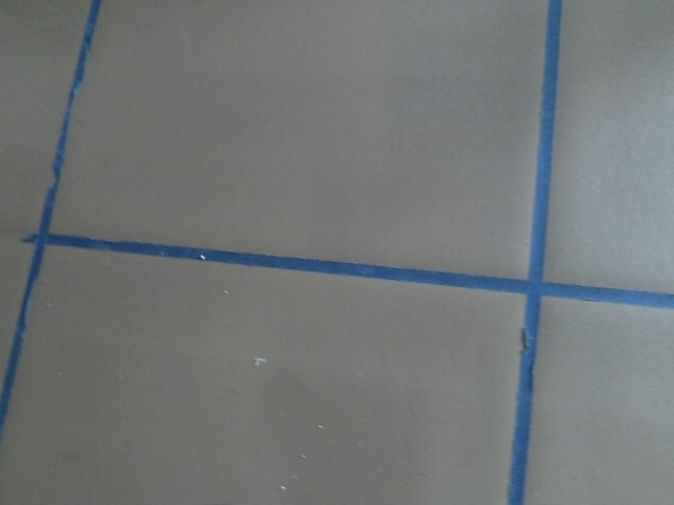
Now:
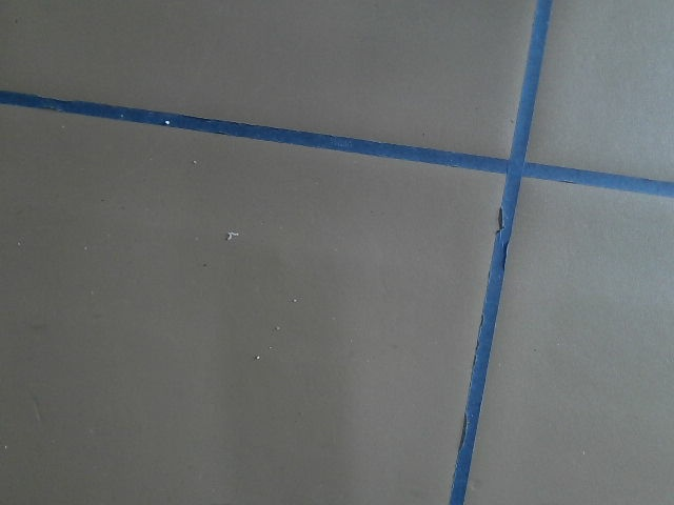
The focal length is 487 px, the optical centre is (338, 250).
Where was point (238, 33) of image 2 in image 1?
[266, 175]
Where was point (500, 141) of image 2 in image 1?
[517, 263]
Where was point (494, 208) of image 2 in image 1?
[516, 328]
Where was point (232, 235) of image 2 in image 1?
[259, 360]
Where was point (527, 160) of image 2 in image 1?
[545, 280]
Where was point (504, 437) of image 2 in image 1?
out of view
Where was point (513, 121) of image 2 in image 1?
[527, 243]
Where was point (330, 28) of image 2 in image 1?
[348, 168]
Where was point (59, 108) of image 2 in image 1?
[107, 247]
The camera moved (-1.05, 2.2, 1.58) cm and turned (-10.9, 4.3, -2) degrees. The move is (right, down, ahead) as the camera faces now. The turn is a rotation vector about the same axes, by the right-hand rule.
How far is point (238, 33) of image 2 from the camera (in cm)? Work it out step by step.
Match in image 1: (266, 175)
Lens distortion: small
Without the rotation = (266, 175) rotated by (10.9, -4.3, 2) degrees = (228, 71)
Disparity in y = 71 - 33 = 38 px
Pixels from centre = 71 - 250 = -179 px
Depth = (focal length * move down - pixels from centre * move ahead) / disparity = (487 * 2.2 - (-179) * 1.58) / 38 = (1071.4 - (-282.82)) / 38 = 1354.22 / 38 = 35.6 cm
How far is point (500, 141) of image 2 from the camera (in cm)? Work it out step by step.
Match in image 1: (517, 263)
Lens distortion: small
Without the rotation = (517, 263) rotated by (10.9, -4.3, 2) degrees = (479, 176)
Disparity in y = 176 - 141 = 35 px
Pixels from centre = 176 - 250 = -74 px
Depth = (focal length * move down - pixels from centre * move ahead) / disparity = (487 * 2.2 - (-74) * 1.58) / 35 = (1071.4 - (-116.92)) / 35 = 1188.32 / 35 = 34.0 cm
